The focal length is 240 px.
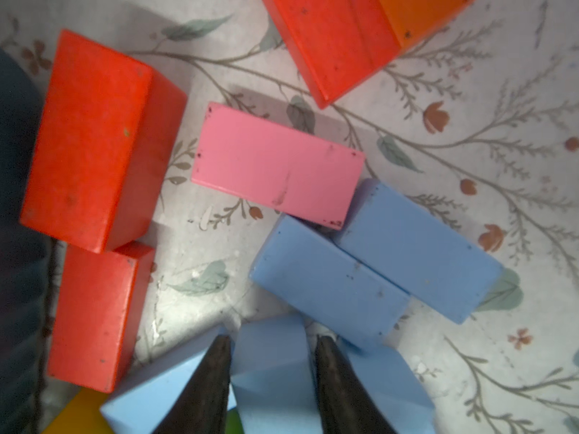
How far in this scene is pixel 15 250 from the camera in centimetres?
7.4

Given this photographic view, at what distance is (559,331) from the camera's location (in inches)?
4.86

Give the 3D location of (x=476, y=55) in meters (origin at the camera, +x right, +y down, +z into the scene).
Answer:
(0.075, -0.061, 0.101)

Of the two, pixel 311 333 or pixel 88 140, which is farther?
pixel 311 333

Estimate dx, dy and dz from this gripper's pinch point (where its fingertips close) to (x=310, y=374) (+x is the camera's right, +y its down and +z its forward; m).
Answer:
(0.012, -0.002, -0.016)

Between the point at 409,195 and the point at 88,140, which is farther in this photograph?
the point at 409,195

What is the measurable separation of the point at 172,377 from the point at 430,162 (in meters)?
0.140

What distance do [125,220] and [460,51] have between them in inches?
5.65

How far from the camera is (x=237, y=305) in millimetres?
114

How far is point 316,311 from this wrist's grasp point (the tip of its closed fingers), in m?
0.022

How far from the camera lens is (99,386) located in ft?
0.332

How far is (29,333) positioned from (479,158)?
194 millimetres

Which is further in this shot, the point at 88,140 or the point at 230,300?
the point at 230,300

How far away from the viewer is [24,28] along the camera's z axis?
0.296 feet

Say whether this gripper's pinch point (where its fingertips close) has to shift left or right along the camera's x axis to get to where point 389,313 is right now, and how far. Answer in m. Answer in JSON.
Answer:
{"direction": "right", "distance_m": 0.046}

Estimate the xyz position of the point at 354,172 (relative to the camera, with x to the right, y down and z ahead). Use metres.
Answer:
(0.024, -0.016, 0.092)

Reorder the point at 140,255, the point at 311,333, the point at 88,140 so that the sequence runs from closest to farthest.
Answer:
the point at 88,140 < the point at 140,255 < the point at 311,333

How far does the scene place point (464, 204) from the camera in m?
0.111

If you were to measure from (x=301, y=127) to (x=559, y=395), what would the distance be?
0.174 m

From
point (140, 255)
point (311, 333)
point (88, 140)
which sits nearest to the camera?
point (88, 140)

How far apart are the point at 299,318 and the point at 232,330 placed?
33 mm

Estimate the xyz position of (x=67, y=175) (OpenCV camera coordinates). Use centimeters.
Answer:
(-7.2, -1.2, 7.3)

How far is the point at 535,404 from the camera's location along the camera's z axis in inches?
5.09

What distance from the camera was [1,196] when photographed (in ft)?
0.214

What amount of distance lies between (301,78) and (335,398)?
0.104m

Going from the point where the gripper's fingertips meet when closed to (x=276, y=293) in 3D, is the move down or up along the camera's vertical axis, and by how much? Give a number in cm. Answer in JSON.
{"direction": "up", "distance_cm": 2.0}

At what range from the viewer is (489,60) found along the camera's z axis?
4.02 inches
